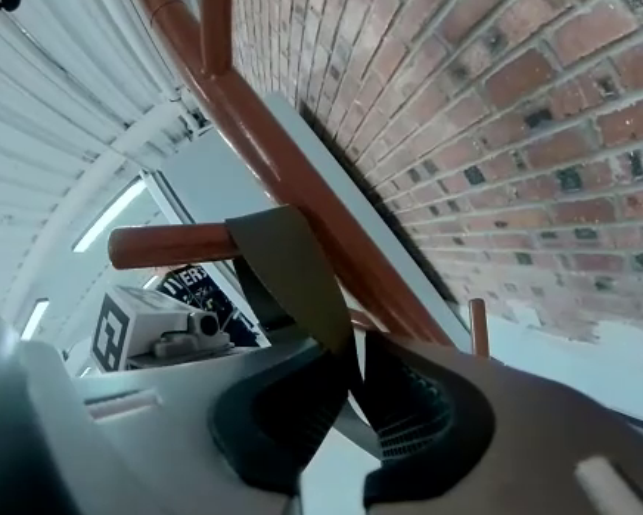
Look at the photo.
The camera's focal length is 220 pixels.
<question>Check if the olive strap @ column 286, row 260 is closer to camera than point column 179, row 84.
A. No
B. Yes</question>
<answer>B. Yes</answer>
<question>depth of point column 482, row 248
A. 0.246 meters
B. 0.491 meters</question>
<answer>B. 0.491 meters</answer>
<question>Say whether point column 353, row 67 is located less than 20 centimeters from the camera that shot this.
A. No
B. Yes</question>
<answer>A. No</answer>
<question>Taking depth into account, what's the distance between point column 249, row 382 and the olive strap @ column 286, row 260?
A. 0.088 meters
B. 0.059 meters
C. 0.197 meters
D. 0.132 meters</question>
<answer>B. 0.059 meters</answer>
